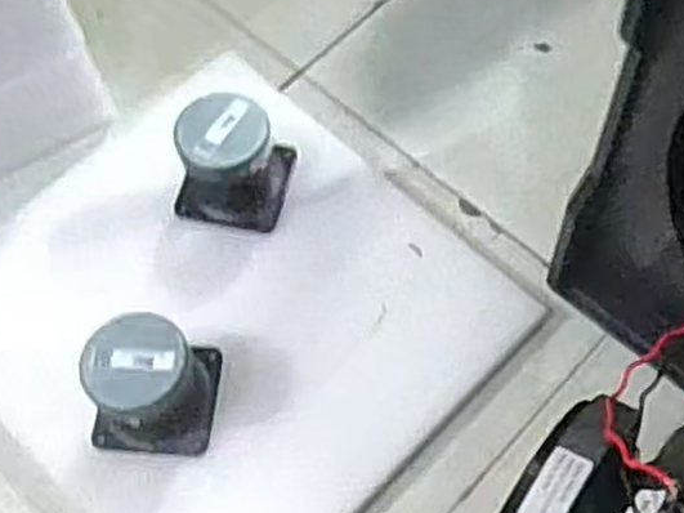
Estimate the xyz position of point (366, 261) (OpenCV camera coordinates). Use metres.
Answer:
(0.022, 0.004, 0.858)

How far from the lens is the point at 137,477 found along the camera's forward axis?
798 millimetres

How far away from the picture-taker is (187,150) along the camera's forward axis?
820 millimetres

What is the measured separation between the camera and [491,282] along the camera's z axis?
0.85m

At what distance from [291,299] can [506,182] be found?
245 millimetres

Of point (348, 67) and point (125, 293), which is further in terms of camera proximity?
point (348, 67)

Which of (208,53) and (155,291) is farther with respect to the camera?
(208,53)

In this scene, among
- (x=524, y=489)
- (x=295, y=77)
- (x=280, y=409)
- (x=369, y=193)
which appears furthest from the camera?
(x=295, y=77)

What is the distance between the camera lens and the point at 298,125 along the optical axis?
3.044 ft

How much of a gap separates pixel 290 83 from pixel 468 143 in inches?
7.33

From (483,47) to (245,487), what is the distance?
55.0 cm

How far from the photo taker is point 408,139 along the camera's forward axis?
3.130ft

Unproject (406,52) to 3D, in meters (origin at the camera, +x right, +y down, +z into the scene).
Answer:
(0.071, -0.222, 1.065)

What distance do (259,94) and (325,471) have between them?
14.44 inches

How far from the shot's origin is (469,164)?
938mm

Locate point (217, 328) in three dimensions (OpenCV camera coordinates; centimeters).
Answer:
(-10.4, 6.1, 83.9)

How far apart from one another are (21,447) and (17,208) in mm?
235

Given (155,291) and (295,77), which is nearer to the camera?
(155,291)

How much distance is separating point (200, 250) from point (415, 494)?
28.3cm

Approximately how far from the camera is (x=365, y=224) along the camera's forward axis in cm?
87.5

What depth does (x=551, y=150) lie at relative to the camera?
0.94 meters

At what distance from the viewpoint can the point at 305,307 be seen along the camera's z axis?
83.9 centimetres

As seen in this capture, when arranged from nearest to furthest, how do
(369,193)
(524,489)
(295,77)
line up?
(524,489), (369,193), (295,77)
